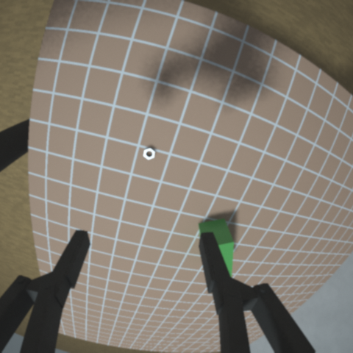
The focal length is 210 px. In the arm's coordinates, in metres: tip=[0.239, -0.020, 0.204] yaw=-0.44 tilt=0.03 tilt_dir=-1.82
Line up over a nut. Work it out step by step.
Nut: pixel (149, 156)
Where the gripper would land: (151, 150)
Gap right in the image ≈ -0.003 m
Gap up in the image ≈ -0.009 m
Image right, in the arm's axes = (cos(yaw), sin(yaw)) = (cos(-0.44), sin(-0.44)) = (0.905, -0.426)
Image up, in the arm's axes = (-sin(yaw), cos(yaw)) = (0.426, 0.905)
Move = gap right × image right + gap up × image up = -0.003 × (0.905, -0.426) + (-0.009) × (0.426, 0.905) = (-0.007, -0.007) m
Goal = tip + move = (0.239, -0.020) + (-0.007, -0.007) = (0.232, -0.027) m
Distance to move = √((-0.007)² + (-0.007)²) = 0.010 m
Already lined up (within 0.02 m)? 0.010 < 0.02, so yes
